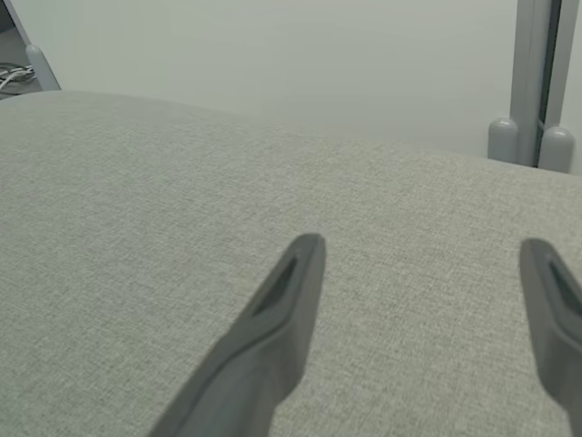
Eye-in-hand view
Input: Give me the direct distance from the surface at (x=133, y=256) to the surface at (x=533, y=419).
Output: 8.6 in
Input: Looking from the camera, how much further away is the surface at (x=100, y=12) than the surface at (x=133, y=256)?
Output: 26.2 in
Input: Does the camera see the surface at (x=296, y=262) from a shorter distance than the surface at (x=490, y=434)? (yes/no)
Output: yes
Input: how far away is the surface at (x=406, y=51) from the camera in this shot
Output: 24.3 in
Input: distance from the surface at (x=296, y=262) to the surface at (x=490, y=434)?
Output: 4.5 in
